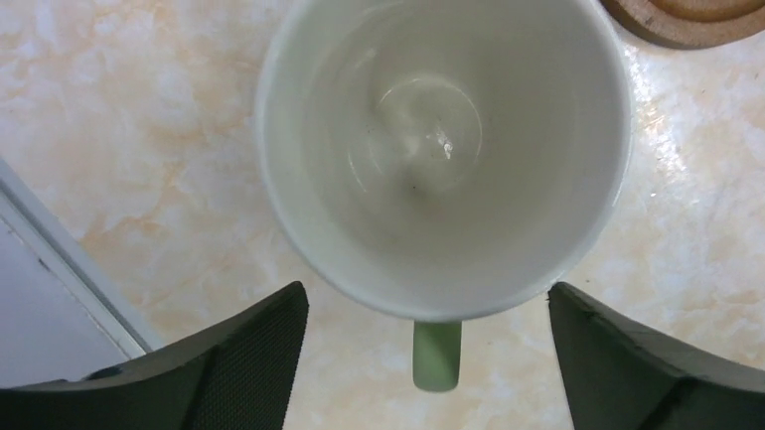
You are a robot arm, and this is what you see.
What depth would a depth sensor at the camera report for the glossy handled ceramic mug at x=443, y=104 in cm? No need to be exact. 18 cm
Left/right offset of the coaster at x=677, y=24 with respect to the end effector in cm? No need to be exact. 11 cm to the right
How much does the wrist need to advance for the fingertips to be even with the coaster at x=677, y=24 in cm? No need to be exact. 10 cm
